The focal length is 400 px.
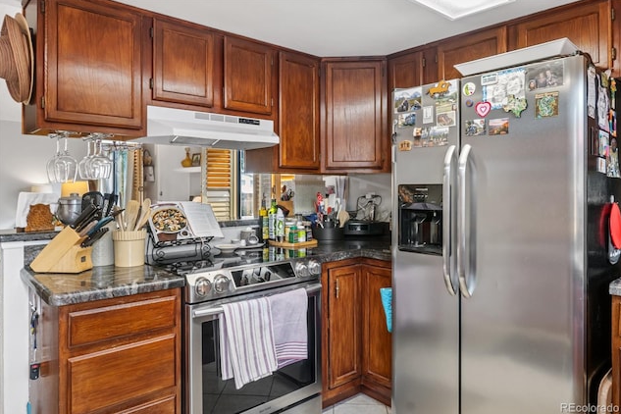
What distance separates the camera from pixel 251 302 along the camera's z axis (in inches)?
79.0

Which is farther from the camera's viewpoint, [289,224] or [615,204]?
[289,224]

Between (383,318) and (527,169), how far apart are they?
4.11 feet

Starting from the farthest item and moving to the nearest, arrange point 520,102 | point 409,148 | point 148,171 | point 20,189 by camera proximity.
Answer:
1. point 20,189
2. point 148,171
3. point 409,148
4. point 520,102

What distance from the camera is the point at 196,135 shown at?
217 centimetres

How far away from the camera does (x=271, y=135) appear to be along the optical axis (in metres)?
2.57

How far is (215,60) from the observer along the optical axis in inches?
94.8

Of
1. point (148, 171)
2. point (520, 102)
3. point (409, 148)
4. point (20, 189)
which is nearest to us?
point (520, 102)

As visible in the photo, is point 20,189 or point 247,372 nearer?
point 247,372

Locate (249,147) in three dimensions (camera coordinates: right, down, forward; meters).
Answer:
(-0.42, -0.41, 2.80)

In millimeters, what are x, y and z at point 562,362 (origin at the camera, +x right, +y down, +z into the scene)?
(1028, 634, 1651)

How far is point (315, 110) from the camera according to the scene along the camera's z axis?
2.91 m

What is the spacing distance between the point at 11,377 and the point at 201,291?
1.13 meters

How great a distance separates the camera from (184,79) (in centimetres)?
228

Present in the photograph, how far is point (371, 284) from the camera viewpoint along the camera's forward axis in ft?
8.44

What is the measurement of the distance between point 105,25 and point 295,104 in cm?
122

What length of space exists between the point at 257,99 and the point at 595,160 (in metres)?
1.84

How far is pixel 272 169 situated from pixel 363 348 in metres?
1.33

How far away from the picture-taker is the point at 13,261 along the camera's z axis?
1989mm

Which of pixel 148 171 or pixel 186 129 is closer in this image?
pixel 186 129

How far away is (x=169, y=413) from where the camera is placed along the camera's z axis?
181 cm

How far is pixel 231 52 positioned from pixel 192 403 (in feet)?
6.35

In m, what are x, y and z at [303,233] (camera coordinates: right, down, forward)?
(-0.05, 0.18, 2.74)
